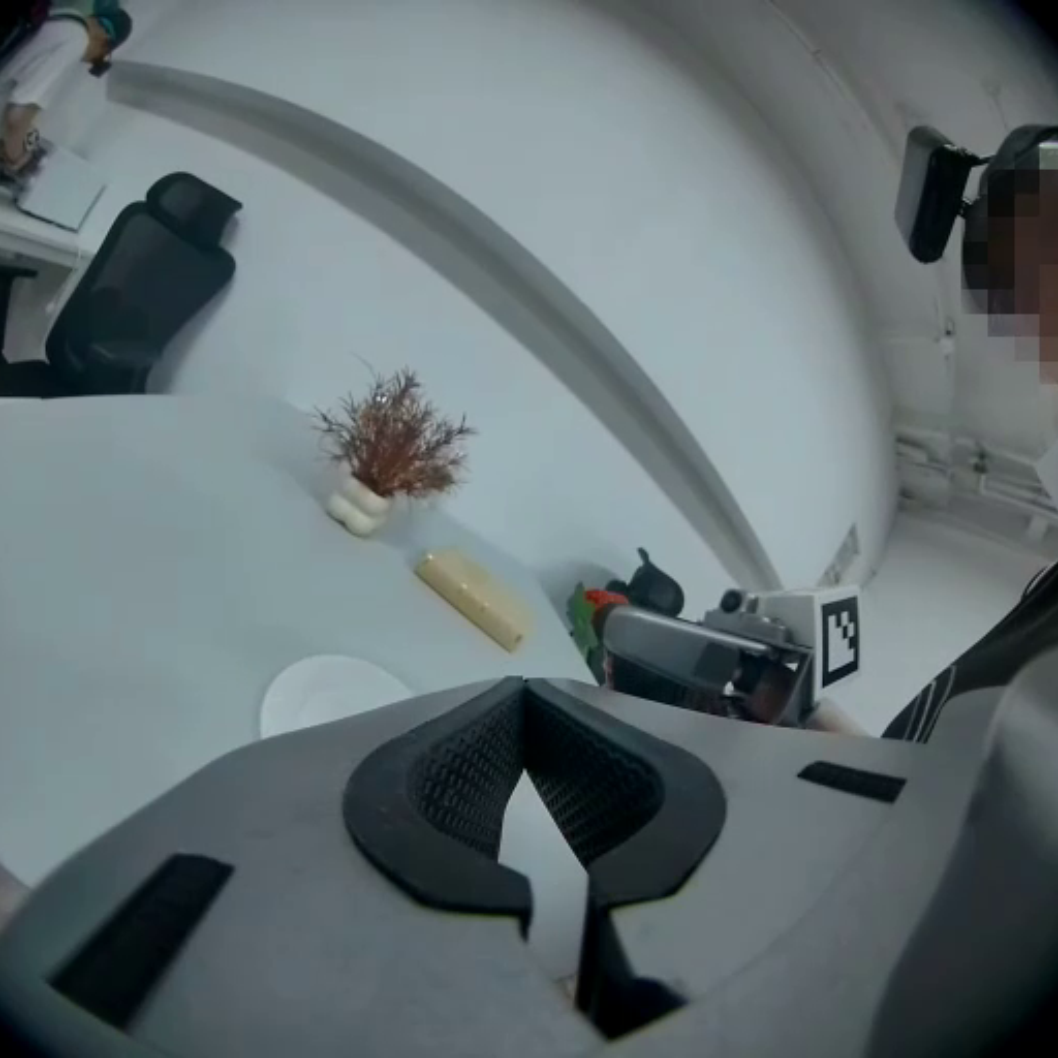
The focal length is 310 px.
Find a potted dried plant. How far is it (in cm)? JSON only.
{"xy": [391, 443], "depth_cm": 43.4}
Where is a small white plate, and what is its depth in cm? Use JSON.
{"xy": [323, 689], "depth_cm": 21.9}
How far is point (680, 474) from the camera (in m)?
1.154
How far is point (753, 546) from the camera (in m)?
1.270
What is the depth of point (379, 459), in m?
0.447
